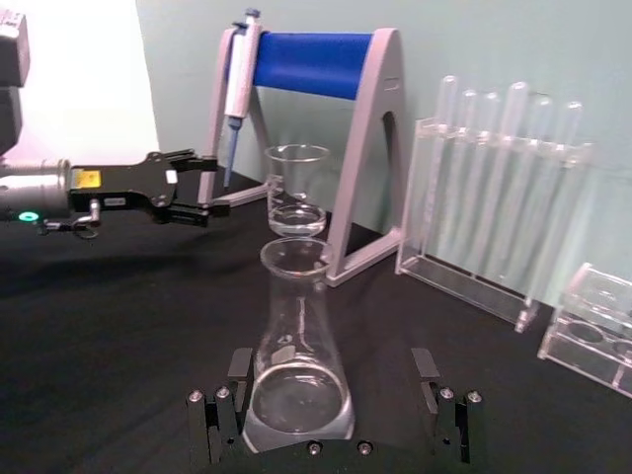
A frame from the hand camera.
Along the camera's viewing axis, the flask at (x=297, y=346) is 228 millimeters out.
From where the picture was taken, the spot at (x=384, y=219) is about 580 millimeters away.
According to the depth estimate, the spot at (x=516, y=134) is 361 millimeters from the camera.
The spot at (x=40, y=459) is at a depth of 264 millimeters.
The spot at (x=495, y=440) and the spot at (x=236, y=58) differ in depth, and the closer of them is the spot at (x=495, y=440).
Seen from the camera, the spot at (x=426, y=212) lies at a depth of 464 millimeters.
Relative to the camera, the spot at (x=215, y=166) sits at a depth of 452 millimeters.
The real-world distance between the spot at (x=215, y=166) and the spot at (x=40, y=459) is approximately 310 millimeters.
